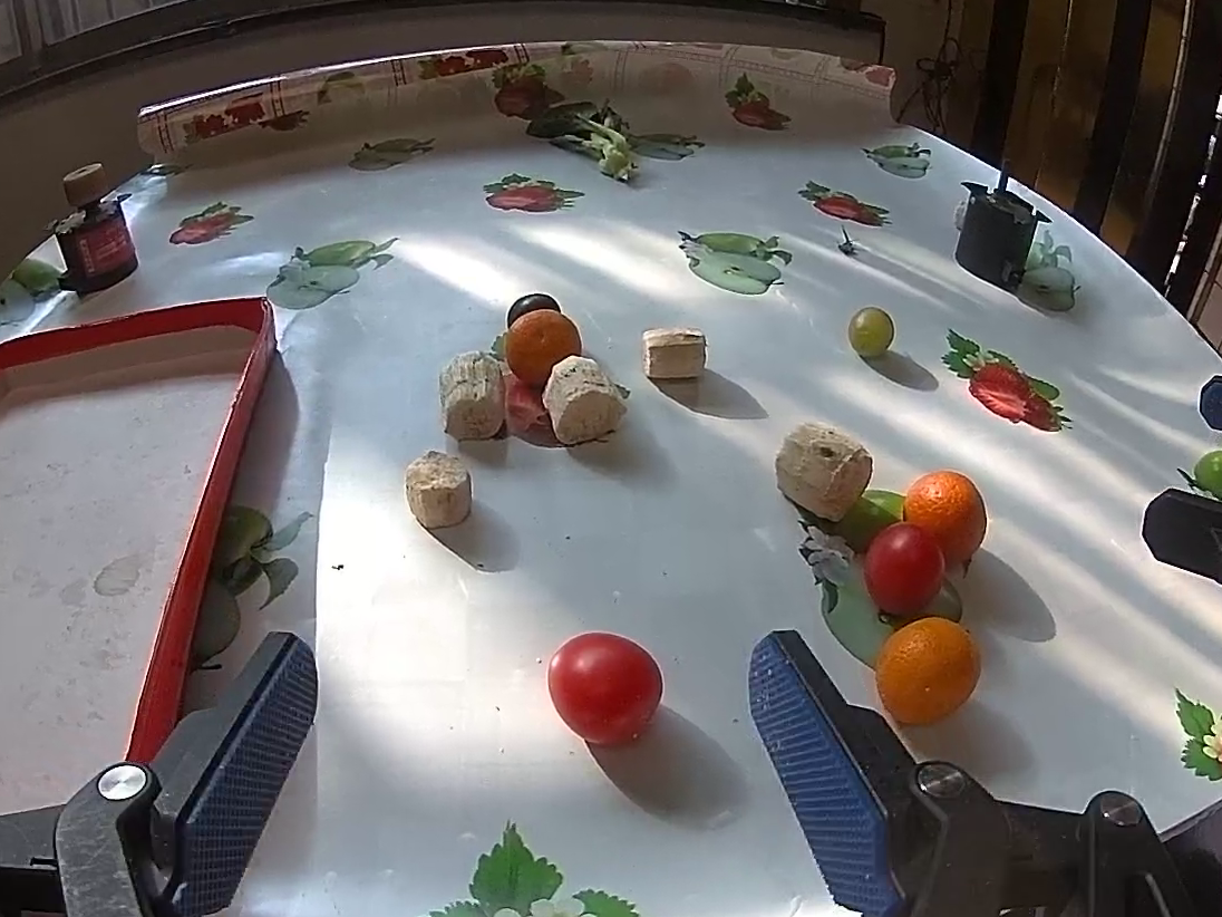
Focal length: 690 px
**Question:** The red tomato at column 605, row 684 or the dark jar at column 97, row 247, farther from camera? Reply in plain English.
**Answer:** Between the red tomato at column 605, row 684 and the dark jar at column 97, row 247, the greater distance from the camera belongs to the dark jar.

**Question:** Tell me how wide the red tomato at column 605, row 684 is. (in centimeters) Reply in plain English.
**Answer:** A gripper closing on the red tomato at column 605, row 684 needs an opening of about 3.2 cm.

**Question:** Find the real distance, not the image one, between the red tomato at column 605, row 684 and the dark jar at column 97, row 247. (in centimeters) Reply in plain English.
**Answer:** The red tomato at column 605, row 684 and the dark jar at column 97, row 247 are 47.3 cm apart.

